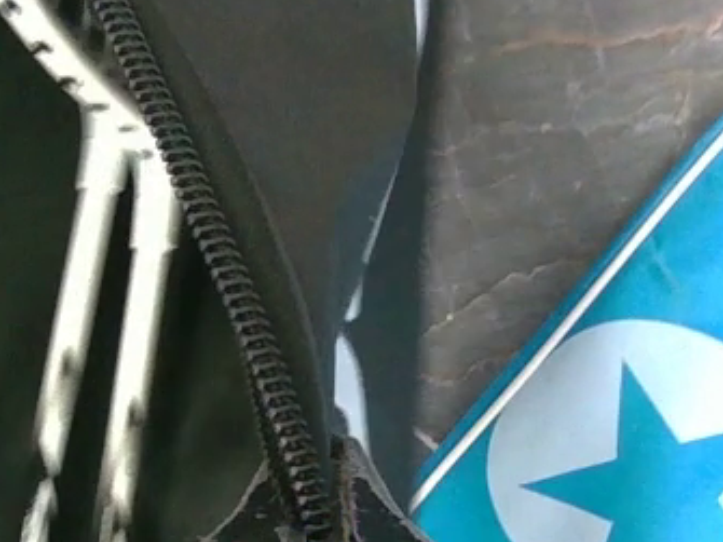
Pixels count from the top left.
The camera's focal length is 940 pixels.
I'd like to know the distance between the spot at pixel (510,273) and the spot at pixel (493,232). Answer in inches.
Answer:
0.6
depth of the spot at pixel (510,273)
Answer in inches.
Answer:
12.3
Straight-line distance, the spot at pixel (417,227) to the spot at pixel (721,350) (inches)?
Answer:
4.1
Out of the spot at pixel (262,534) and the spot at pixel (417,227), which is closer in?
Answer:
spot at pixel (262,534)
